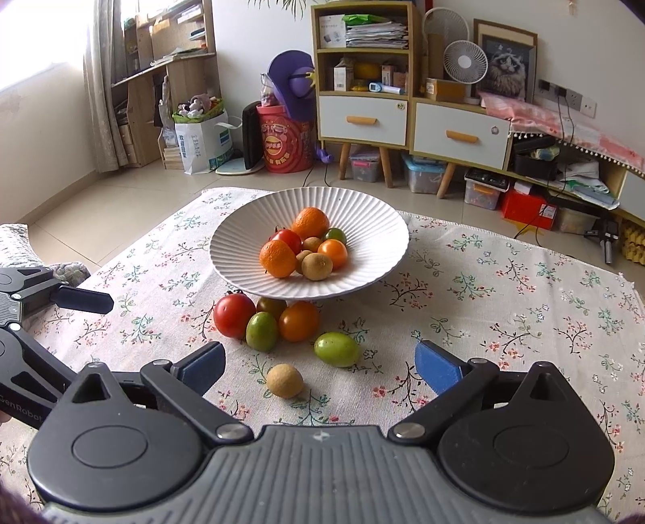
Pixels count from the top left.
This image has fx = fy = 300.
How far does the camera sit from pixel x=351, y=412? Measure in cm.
Approx. 19.4 centimetres
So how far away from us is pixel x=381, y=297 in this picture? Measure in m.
Approx. 0.277 metres
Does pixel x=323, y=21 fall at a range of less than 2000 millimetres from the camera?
Yes
